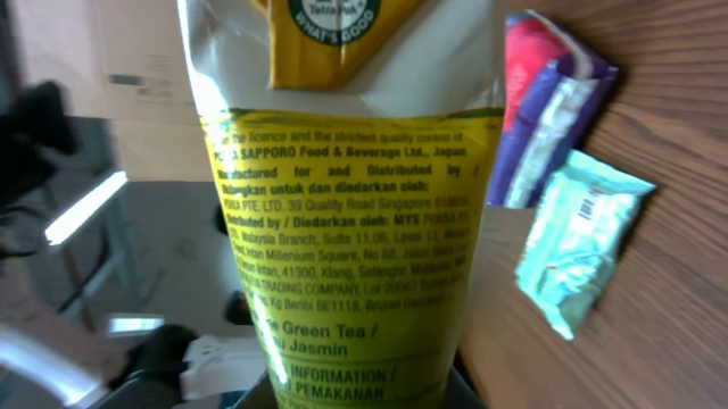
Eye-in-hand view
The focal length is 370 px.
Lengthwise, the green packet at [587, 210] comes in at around 12 cm.
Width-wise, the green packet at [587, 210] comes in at 7 cm.
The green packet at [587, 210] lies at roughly 26 cm from the camera.
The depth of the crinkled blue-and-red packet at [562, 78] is 25 cm.
